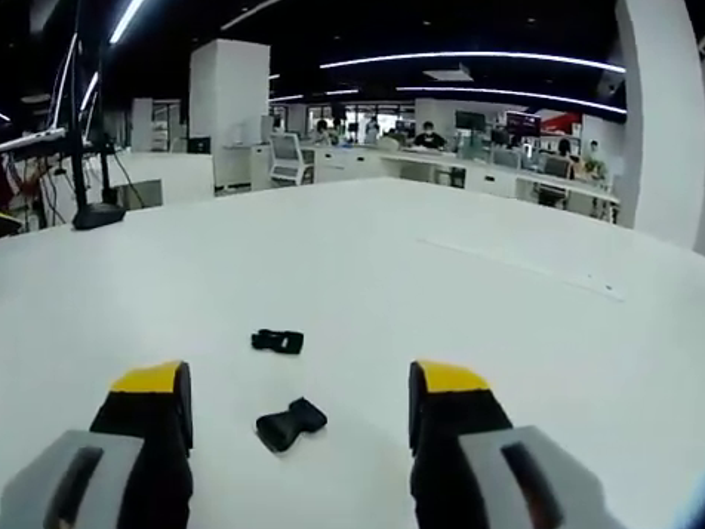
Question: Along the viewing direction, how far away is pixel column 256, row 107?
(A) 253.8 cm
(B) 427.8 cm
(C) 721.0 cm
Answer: (B) 427.8 cm

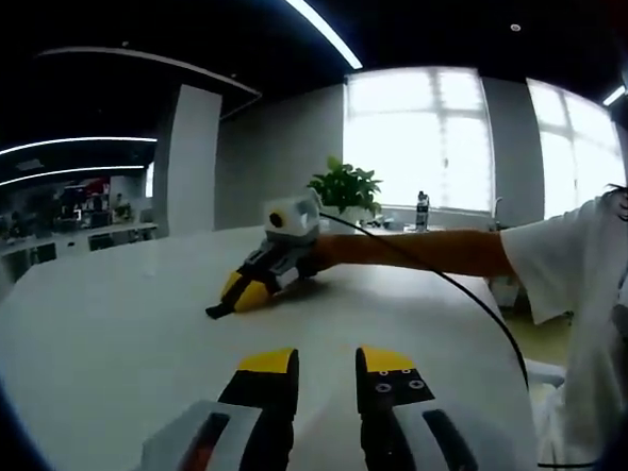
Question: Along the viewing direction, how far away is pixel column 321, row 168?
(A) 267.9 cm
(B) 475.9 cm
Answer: (A) 267.9 cm

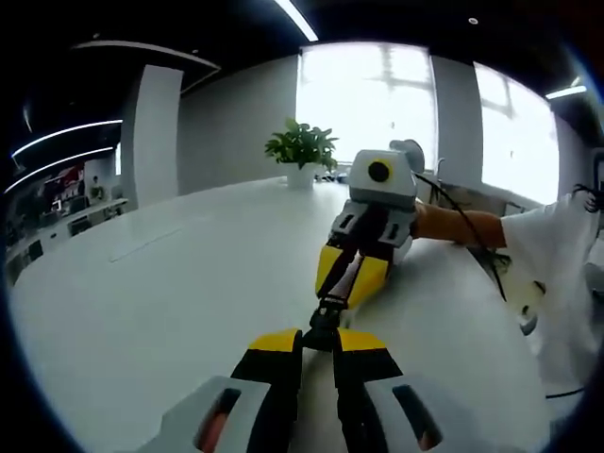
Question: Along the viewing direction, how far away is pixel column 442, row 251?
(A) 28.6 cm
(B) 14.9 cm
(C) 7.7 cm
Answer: (A) 28.6 cm

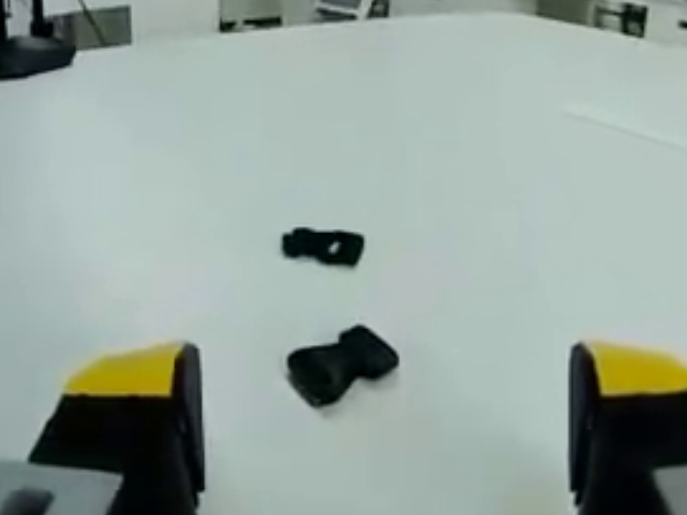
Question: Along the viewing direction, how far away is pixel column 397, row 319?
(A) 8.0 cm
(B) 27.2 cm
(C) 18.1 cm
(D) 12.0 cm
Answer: (C) 18.1 cm

